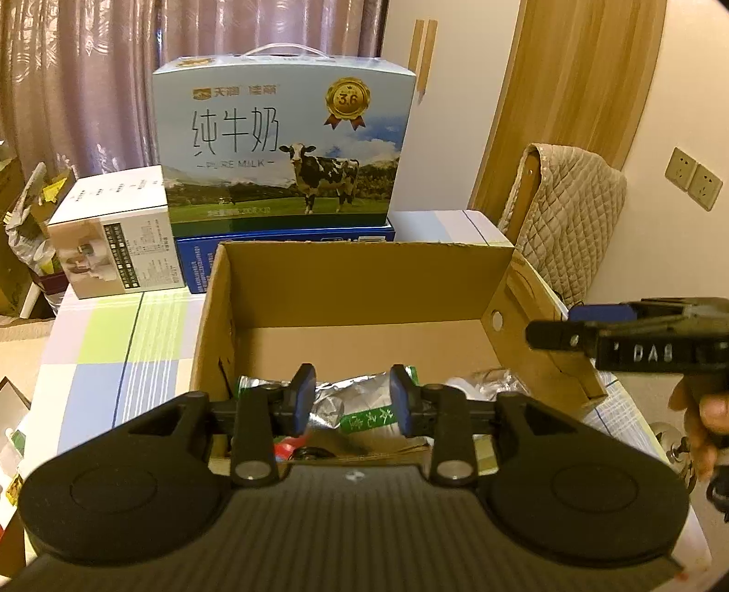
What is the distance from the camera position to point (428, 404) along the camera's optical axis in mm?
98

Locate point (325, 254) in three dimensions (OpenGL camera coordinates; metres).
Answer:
(-0.039, 0.041, -0.343)

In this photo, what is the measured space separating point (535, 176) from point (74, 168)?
169.8 centimetres

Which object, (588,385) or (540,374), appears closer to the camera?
(588,385)

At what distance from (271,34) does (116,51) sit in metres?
0.62

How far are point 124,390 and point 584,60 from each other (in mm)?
983

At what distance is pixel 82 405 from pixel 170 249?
0.737 ft

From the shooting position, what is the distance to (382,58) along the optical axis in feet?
3.53

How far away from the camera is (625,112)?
605 millimetres

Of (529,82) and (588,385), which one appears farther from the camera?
(529,82)

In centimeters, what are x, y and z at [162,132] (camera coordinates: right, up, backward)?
(-20.4, 16.6, -27.7)

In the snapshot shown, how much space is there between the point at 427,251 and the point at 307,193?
0.15 meters

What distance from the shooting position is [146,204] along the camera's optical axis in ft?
1.12

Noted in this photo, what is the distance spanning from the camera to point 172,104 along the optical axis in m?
0.26

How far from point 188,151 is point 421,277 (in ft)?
0.95

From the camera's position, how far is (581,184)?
26.28 inches

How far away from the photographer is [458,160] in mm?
735

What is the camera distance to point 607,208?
0.74 m

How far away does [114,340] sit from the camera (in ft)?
1.15

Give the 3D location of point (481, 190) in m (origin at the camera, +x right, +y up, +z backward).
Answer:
(0.252, 0.224, -0.684)

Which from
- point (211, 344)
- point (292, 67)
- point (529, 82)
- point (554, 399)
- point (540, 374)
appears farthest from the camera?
point (529, 82)

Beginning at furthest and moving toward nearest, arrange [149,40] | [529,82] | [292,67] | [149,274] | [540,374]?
[149,40] → [529,82] → [149,274] → [540,374] → [292,67]

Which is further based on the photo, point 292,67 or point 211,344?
point 292,67
